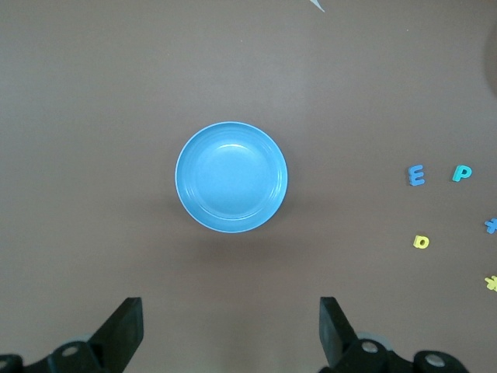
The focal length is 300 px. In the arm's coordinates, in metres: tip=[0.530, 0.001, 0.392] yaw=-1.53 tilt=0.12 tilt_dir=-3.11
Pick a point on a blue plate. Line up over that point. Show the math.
Blue plate: pixel (231, 175)
Spot straight below the gripper: (245, 179)
Error right in the image ≈ -0.025 m
Error up in the image ≈ 0.009 m
Image right, in the arm's axes = (cos(yaw), sin(yaw)) = (cos(-1.53), sin(-1.53)) = (0.041, -0.999)
Image up, in the arm's axes = (-sin(yaw), cos(yaw)) = (0.999, 0.041)
Move = error right · image right + error up · image up = -0.025 · (0.041, -0.999) + 0.009 · (0.999, 0.041) = (0.008, 0.025) m
New position = tip + move = (0.530, 0.001) + (0.008, 0.025) = (0.538, 0.026) m
Distance to move = √(0.008² + 0.025²) = 0.026 m
Already lined up (within 0.02 m)? 0.026 ≥ 0.02, so no
